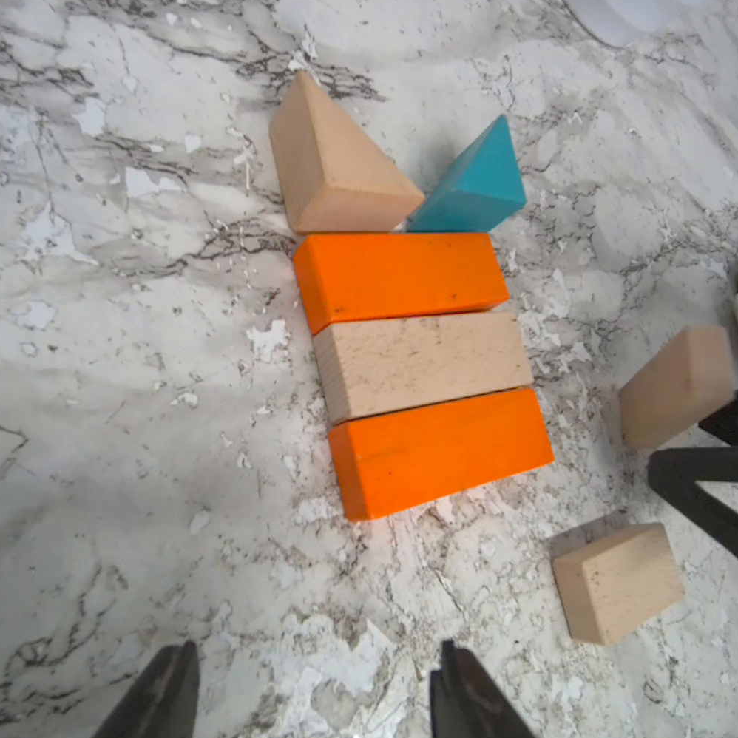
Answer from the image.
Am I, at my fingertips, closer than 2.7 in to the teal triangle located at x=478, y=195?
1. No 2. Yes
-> 1. No
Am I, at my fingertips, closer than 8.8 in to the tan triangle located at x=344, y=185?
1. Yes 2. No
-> 1. Yes
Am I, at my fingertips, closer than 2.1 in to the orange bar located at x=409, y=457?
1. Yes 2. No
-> 2. No
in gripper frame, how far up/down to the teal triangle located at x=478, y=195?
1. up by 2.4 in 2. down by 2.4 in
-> 1. up by 2.4 in
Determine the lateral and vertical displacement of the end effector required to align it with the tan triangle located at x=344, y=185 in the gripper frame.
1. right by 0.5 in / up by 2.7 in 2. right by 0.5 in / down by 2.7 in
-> 1. right by 0.5 in / up by 2.7 in
